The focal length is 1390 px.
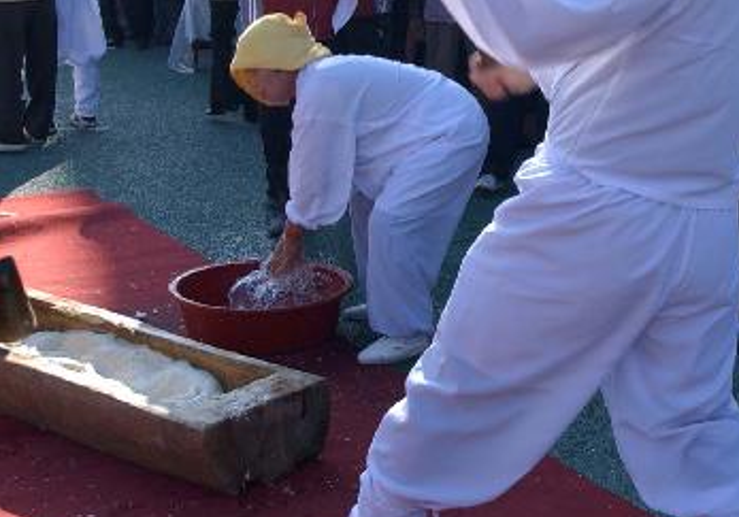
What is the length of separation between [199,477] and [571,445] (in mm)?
1234

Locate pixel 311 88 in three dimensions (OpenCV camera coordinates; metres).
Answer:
(-0.22, -0.64, 5.27)

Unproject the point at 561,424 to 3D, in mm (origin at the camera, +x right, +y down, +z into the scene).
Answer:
(449, 386, 3276)

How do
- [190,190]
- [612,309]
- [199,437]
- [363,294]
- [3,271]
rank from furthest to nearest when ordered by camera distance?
[190,190]
[363,294]
[3,271]
[199,437]
[612,309]

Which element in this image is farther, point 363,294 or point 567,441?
point 363,294

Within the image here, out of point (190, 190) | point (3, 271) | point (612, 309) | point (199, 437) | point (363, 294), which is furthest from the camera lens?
point (190, 190)

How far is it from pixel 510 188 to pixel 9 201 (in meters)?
2.84

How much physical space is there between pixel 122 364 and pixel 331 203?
96 centimetres

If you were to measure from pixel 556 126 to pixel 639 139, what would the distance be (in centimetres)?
22

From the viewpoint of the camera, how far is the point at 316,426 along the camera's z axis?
4.48 m

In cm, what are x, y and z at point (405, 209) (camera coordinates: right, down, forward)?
(14, -19, 535)

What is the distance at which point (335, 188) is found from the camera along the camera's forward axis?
5297 millimetres

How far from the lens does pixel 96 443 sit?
4610 mm

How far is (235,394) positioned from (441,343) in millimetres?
1254

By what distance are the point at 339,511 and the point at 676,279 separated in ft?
5.23

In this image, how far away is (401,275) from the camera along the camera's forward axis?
5.41 m

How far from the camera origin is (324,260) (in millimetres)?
6883

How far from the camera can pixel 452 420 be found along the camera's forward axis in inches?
131

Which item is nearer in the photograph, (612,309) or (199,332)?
(612,309)

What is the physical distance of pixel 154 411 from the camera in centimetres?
432

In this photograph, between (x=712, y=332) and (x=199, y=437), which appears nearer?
(x=712, y=332)

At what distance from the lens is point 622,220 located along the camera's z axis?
301 centimetres

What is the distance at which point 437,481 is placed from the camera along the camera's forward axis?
3.39m
